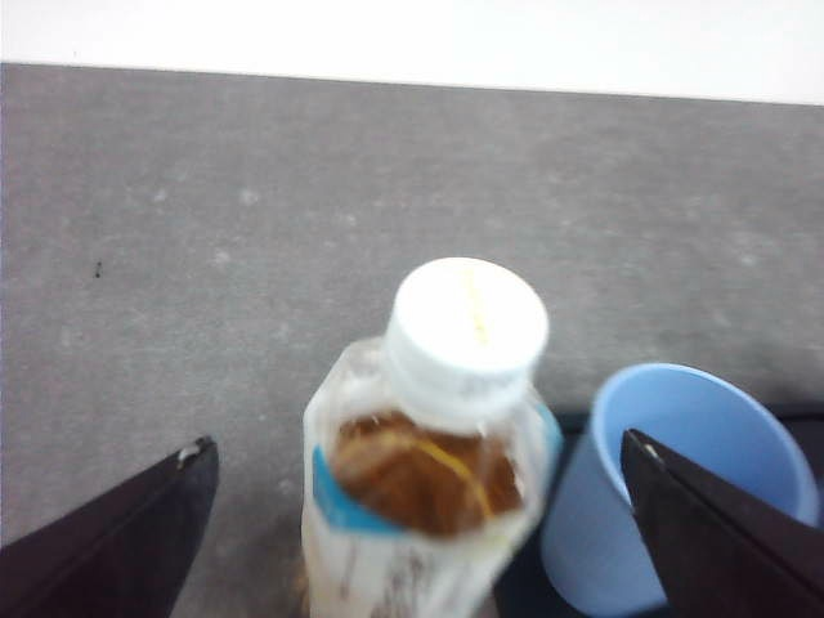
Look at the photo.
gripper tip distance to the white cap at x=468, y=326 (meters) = 0.029
